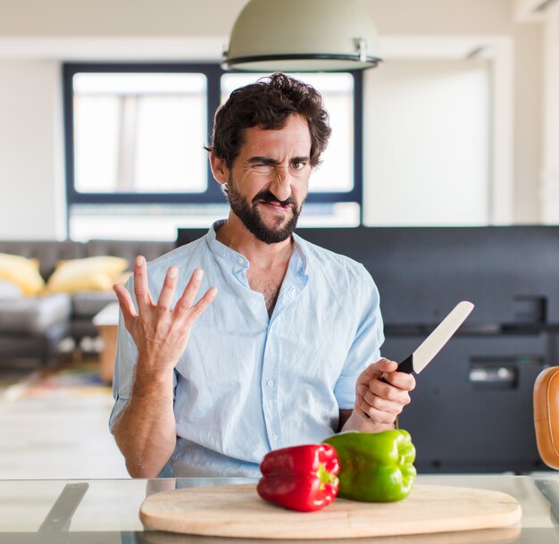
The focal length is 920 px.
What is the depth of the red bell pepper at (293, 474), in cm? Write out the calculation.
Opposite edges: (256, 485), (339, 485)
Real size ≈ 10.6 cm
Size in pixels = 339 - 256 = 83 px
Distance = focal length · real size / size in pixels = 920 · 10.6 / 83 = 117.5 cm
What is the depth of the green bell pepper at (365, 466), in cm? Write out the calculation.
Opposite edges: (325, 442), (412, 442)
Real size ≈ 11.7 cm
Size in pixels = 412 - 325 = 87 px
Distance = focal length · real size / size in pixels = 920 · 11.7 / 87 = 123.7 cm
